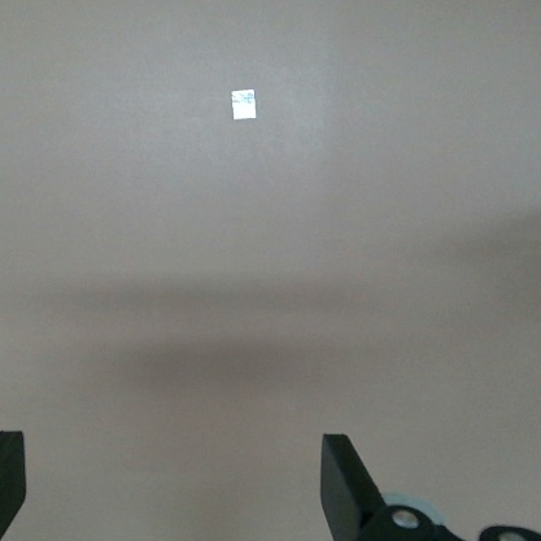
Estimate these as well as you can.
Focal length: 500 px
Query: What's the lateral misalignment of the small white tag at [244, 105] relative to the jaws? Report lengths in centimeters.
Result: The side offset from the fingertips to the small white tag at [244, 105] works out to 5.0 centimeters to the right.
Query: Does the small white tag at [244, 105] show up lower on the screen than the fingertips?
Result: No.
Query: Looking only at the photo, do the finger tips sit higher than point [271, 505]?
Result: Yes.
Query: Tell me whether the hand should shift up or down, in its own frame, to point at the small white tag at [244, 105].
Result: In gripper coordinates, pointing straight at the small white tag at [244, 105] requires the gripper to move up.
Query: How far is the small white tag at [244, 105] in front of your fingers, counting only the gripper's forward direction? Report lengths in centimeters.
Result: Measured along the approach axis, the fingertips are short of the small white tag at [244, 105] by 39.3 centimeters.
